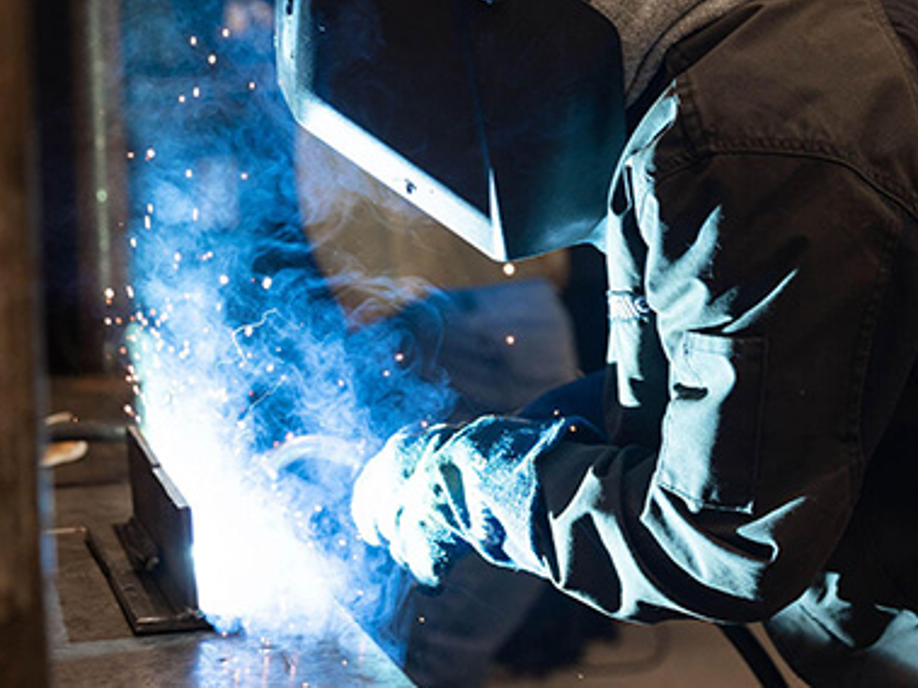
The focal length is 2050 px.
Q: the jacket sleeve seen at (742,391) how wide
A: 0.20 metres or so.
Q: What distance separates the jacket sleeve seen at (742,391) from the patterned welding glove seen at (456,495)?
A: I get 0.36 metres.
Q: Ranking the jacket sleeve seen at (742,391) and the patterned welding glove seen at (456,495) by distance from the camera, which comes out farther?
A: That would be the patterned welding glove.
